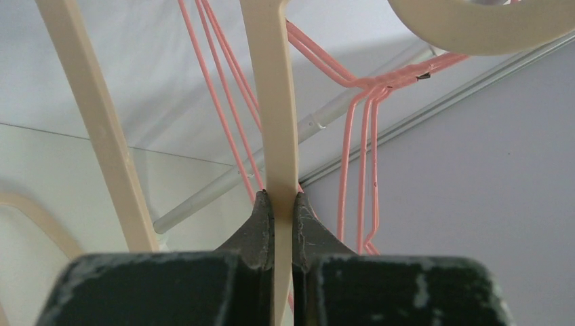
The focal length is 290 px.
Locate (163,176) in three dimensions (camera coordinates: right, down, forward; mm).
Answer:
(-254, 26, 587)

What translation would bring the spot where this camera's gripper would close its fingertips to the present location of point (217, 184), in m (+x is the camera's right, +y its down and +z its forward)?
(-0.098, 0.010, 0.255)

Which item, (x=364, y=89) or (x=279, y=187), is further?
(x=364, y=89)

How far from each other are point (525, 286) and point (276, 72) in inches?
32.43

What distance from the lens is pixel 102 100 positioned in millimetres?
140

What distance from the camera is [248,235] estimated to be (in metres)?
0.090

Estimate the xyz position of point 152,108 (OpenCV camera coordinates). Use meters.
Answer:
(-0.227, -0.092, 0.481)

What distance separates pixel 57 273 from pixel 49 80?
25.5 cm

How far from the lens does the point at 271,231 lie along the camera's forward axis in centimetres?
9.3

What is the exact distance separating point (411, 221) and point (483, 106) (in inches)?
13.94

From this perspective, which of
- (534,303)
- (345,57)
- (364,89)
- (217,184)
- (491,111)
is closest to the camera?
(364,89)

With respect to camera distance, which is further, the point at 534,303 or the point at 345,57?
the point at 534,303

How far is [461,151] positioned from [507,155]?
100mm

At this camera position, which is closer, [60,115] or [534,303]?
[60,115]

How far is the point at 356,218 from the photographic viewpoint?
0.903 m

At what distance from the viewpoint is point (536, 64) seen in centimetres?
70.4

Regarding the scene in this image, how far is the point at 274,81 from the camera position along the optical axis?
0.402ft

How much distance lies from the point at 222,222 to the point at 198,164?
144 millimetres

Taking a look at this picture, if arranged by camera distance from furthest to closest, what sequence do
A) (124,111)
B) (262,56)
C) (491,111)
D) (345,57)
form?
(491,111), (345,57), (124,111), (262,56)

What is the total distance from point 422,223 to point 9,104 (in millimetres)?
879

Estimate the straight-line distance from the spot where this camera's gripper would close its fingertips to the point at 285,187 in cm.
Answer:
1.6

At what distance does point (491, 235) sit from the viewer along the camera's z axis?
70.4 centimetres

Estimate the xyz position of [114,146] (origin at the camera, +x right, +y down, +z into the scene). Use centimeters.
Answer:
(-9.0, -0.9, 14.9)

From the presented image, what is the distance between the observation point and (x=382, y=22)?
47.0 cm

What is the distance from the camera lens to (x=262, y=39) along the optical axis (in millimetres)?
117

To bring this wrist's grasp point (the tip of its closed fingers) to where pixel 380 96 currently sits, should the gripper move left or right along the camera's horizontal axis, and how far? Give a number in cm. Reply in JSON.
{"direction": "right", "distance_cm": 9.1}

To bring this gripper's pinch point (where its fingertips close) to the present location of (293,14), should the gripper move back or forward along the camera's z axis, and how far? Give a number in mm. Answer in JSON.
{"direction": "forward", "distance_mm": 256}
